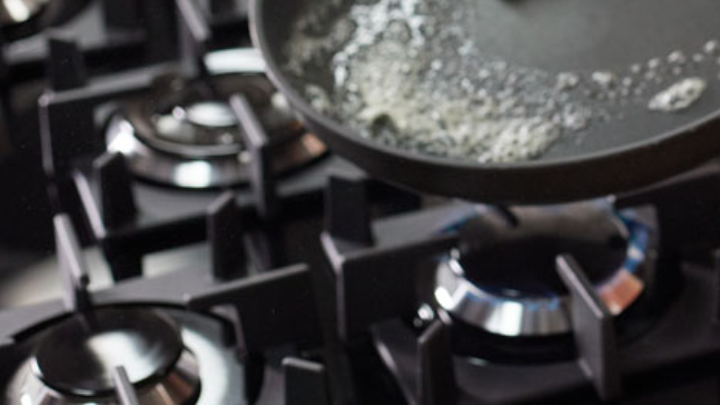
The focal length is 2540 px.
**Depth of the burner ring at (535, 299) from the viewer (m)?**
The depth is 1.147 m.

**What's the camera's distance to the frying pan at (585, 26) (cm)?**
Roughly 127.8 cm from the viewpoint.

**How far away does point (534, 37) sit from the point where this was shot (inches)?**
50.0 in from the camera.

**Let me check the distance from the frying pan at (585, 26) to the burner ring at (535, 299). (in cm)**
approx 17.6 cm

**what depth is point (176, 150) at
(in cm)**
The camera is 125.0 cm from point (176, 150).

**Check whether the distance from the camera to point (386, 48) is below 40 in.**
Nope.

